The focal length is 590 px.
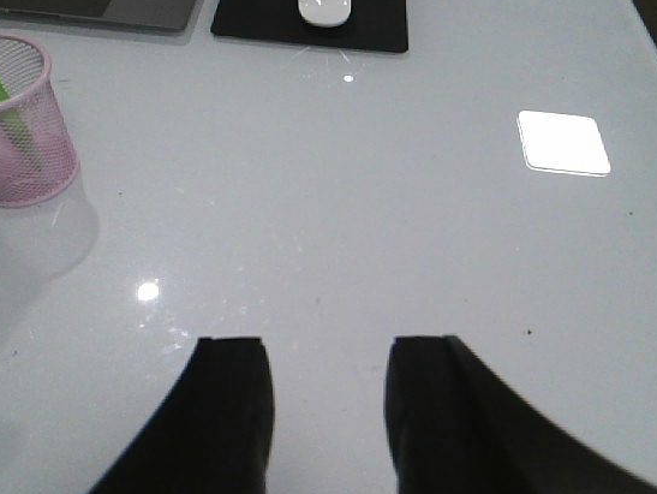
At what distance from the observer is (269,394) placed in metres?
0.107

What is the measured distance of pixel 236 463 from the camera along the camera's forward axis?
7.4 cm

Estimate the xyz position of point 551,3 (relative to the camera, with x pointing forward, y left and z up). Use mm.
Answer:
(694, -262, 286)

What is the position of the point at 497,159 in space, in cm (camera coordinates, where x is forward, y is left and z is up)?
(52.6, -15.0, 7.8)

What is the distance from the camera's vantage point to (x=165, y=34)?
1.961 ft

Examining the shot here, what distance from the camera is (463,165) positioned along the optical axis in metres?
0.518

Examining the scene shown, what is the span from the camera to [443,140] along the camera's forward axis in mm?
536

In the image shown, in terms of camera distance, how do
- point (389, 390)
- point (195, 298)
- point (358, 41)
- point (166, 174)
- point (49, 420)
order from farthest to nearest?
point (358, 41) → point (166, 174) → point (195, 298) → point (49, 420) → point (389, 390)

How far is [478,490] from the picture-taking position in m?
0.078

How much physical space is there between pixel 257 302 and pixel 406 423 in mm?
332

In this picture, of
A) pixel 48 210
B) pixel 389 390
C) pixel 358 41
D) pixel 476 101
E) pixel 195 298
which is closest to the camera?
pixel 389 390

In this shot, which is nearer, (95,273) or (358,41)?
(95,273)

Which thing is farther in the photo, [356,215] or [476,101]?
[476,101]

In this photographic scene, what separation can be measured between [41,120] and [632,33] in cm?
62.0

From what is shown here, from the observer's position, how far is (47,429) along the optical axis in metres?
0.354

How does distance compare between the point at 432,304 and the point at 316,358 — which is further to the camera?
the point at 432,304

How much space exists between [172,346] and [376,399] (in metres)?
0.138

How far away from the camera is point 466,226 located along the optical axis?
476 mm

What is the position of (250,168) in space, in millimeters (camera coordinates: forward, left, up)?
(495, 66, 66)

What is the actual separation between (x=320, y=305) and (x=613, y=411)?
201 millimetres

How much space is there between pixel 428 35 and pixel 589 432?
0.430 metres

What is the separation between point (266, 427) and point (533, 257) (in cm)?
40.1

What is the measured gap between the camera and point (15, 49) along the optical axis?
1.408 feet
